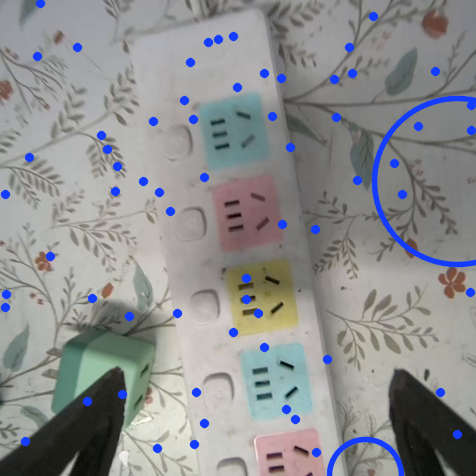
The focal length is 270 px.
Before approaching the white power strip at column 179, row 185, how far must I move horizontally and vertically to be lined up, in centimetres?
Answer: 4.0cm to the left and 4.3cm up
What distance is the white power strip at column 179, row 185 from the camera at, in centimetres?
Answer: around 14.6cm
